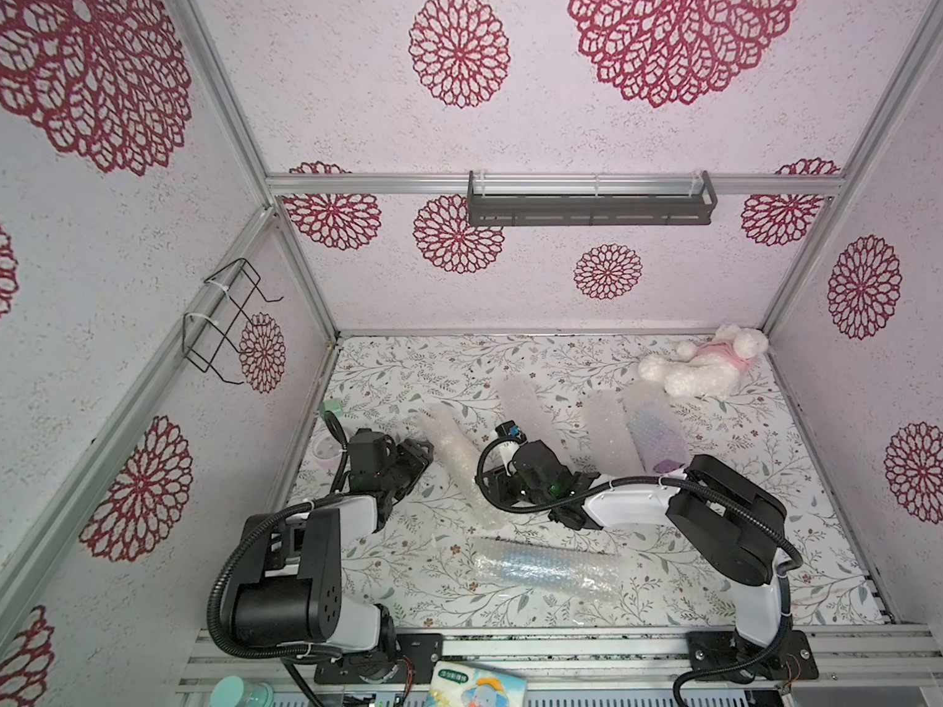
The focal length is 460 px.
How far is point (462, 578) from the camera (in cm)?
84.1
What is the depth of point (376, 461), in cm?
75.3
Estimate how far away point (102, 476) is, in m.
0.571
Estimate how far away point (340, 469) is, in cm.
73.8
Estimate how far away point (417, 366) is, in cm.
116.7
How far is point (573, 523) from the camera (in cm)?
69.5
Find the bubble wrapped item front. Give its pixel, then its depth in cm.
(598, 573), 80.3 cm
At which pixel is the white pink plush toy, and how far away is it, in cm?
(704, 371), 101.0 cm
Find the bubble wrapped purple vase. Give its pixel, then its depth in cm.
(658, 434), 93.0 cm
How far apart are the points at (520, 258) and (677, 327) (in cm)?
48.5
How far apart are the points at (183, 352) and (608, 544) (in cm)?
78.6
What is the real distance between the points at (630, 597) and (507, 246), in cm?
78.4
